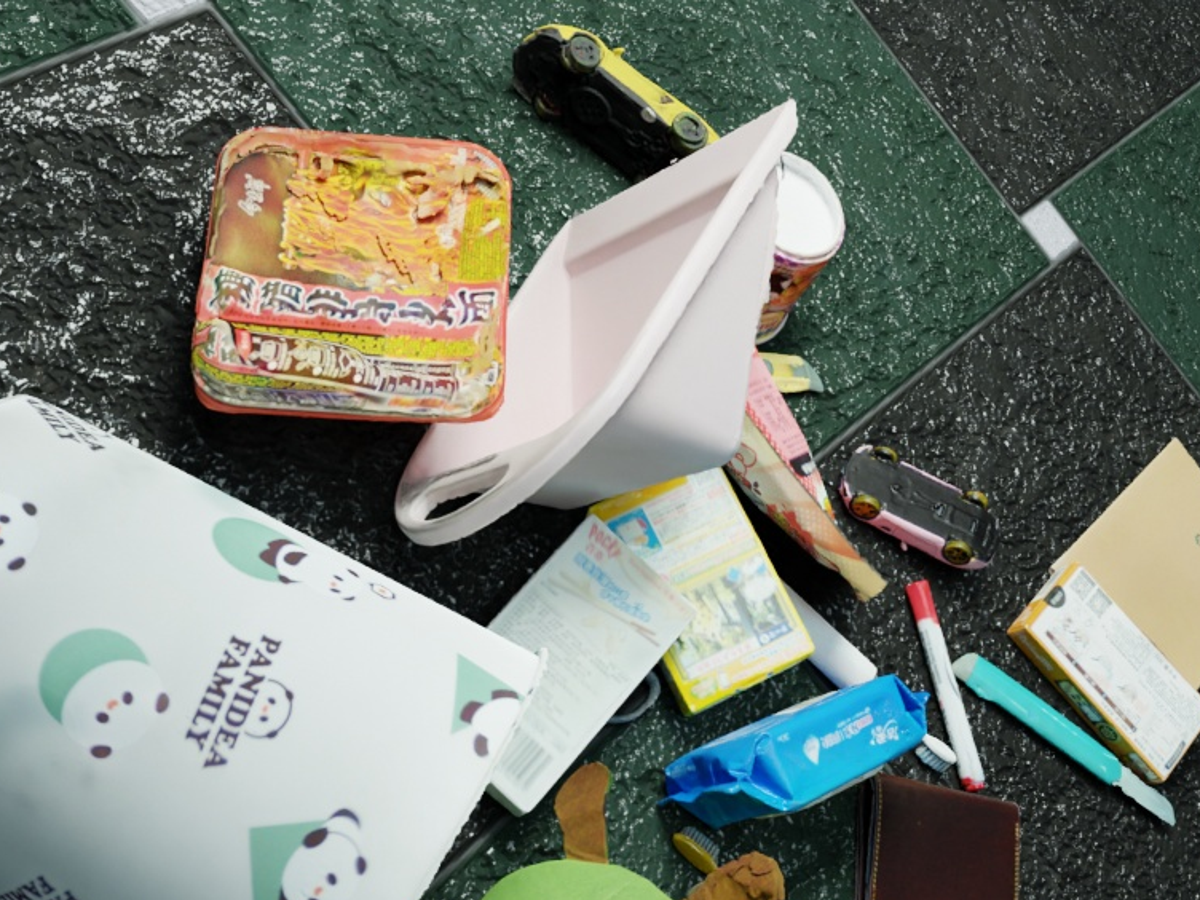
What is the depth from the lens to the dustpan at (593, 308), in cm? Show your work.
Edge pixels: (790, 101), (414, 540)
Physical span across the line of sight ≈ 32.0 cm
Span in the image = √((790 - 414)² + (540 - 101)²) = 578 px
Focal length ≈ 1460 px
Distance from the camera = focal length × physical span / span in the image = 1460 × 32.0 / 578 = 80.8 cm
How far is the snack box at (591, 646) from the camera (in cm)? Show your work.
Edge pixels: (671, 583), (492, 795)
Physical span across the line of sight ≈ 15.6 cm
Span in the image = √((671 - 492)² + (795 - 583)²) = 277 px
Distance from the camera = focal length × physical span / span in the image = 1460 × 15.6 / 277 = 82.2 cm
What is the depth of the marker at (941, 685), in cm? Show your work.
Edge pixels: (916, 581), (975, 791)
Physical span across the line of sight ≈ 14.6 cm
Span in the image = √((975 - 916)² + (791 - 581)²) = 218 px
Distance from the camera = focal length × physical span / span in the image = 1460 × 14.6 / 218 = 97.8 cm
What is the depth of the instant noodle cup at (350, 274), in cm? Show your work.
Edge pixels: (199, 279), (508, 279)
Physical span across the line of sight ≈ 17.2 cm
Span in the image = 508 - 199 = 309 px
Distance from the camera = focal length × physical span / span in the image = 1460 × 17.2 / 309 = 81.3 cm
